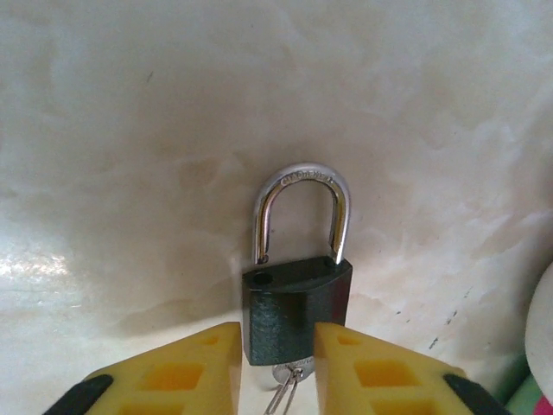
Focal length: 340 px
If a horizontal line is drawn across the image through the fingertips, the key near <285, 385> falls below it.
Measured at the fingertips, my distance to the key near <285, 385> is 4 cm.
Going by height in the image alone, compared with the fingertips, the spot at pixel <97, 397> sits lower.
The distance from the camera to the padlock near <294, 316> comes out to 9 cm.
